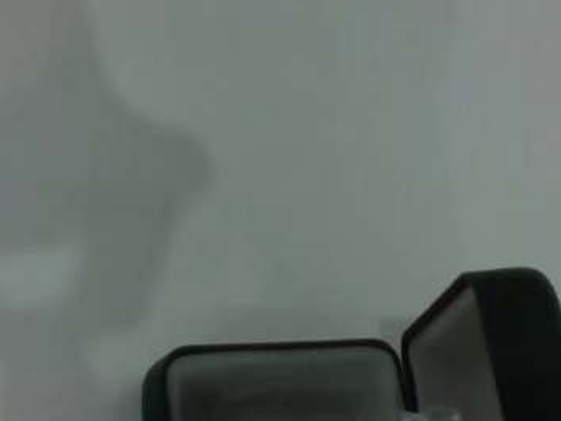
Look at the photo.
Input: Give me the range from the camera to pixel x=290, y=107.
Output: 266 millimeters
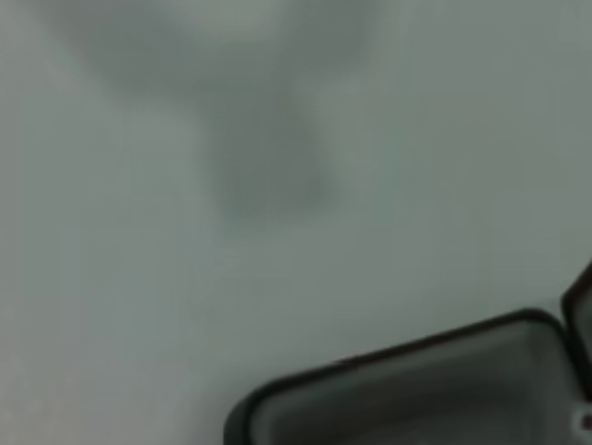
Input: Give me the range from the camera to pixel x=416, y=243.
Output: 240 millimeters
